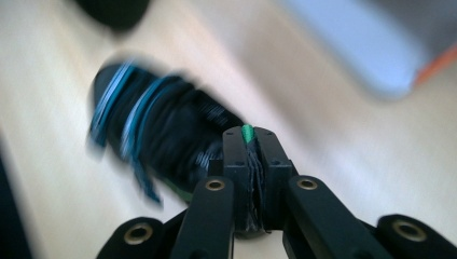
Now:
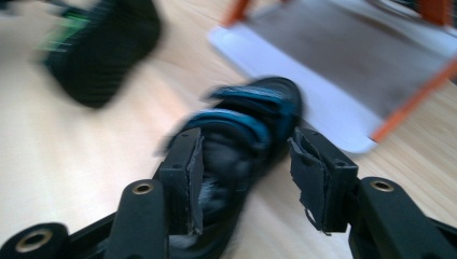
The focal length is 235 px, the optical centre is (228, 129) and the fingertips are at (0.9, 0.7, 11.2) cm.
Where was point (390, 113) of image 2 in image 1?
[443, 50]
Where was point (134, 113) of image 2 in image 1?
[160, 40]
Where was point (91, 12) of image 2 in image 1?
out of view
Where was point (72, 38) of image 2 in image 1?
out of view
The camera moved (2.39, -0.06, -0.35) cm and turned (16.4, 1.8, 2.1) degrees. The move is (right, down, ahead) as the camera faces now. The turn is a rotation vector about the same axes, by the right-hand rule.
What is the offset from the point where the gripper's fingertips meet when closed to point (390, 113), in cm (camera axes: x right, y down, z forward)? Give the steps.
Same point in image 1: (443, 50)
Lens distortion: small
Without the rotation = (443, 50) rotated by (-16.4, -1.8, -2.1) degrees = (417, 114)
Parallax in x = 417 - 390 = 27 px
Pixels from centre = 417 - 228 = 189 px
Depth = (focal length * move right - pixels from centre * move ahead) / parallax = (235 * 2.39 - 189 * (-0.35)) / 27 = (561.65 - (-66.15)) / 27 = 627.8 / 27 = 23.3 cm
Right of the camera: about 16.3 cm
Down from the camera: about -1.5 cm
From the fingertips = (right, down, depth) - fingertips = (16.3, -1.5, 23.3) - (0.9, 0.7, 11.2) = (15.4, -2.2, 12.1) cm
Between the fingers? no
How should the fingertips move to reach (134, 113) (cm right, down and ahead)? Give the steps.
Same point in image 1: (160, 40)
Lens distortion: small
Without the rotation = (160, 40) rotated by (-16.4, -1.8, -2.1) degrees = (154, 113)
Parallax in x = 154 - 134 = 20 px
Pixels from centre = 154 - 228 = -74 px
Depth = (focal length * move right - pixels from centre * move ahead) / parallax = (235 * 2.39 - (-74) * (-0.35)) / 20 = (561.65 - 25.9) / 20 = 535.75 / 20 = 26.8 cm
Right of the camera = (x - centre x) * depth / focal length = (134 - 228) * 26.8 / 235 = -10.7 cm
Down from the camera = (y - centre y) * depth / focal length = (113 - 129) * 26.8 / 235 = -1.8 cm
From the fingertips = (right, down, depth) - fingertips = (-10.7, -1.8, 26.8) - (0.9, 0.7, 11.2) = (-11.6, -2.5, 15.6) cm
Between the fingers? no
